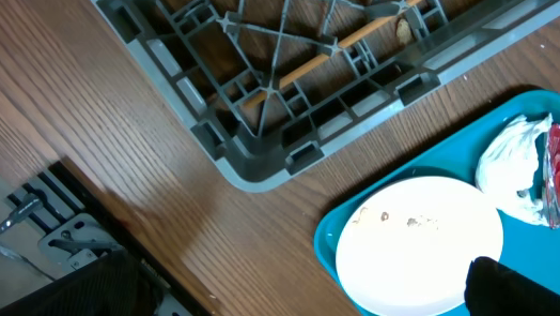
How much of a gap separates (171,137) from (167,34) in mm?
105

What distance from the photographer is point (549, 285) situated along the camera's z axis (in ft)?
1.373

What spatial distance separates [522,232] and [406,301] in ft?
0.519

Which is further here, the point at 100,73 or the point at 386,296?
the point at 386,296

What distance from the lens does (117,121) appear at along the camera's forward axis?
13.68 inches

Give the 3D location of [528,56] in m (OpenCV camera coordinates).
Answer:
(0.246, -0.100, 0.322)

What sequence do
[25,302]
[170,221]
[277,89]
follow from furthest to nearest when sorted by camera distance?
[170,221] → [277,89] → [25,302]

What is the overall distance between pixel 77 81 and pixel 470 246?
44.8 centimetres

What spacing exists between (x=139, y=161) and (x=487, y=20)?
0.340 m

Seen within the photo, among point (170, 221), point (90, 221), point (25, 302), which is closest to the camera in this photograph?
point (25, 302)

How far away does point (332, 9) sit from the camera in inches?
11.81

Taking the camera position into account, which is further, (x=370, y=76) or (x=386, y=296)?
(x=386, y=296)

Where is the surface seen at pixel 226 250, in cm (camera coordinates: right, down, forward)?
(-6.0, 10.4, 40.1)

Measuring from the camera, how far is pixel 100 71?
330mm

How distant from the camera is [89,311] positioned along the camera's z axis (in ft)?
0.261

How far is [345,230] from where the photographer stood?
1.250ft

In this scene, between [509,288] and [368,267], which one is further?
[368,267]

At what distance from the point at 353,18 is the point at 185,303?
0.354 meters

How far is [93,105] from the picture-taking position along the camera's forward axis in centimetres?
34.2

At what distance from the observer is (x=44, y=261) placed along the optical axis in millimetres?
402

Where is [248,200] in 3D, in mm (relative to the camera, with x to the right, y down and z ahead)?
(-33, 46, 379)

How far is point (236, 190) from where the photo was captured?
37.5 centimetres

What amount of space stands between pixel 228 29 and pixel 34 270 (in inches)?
13.56
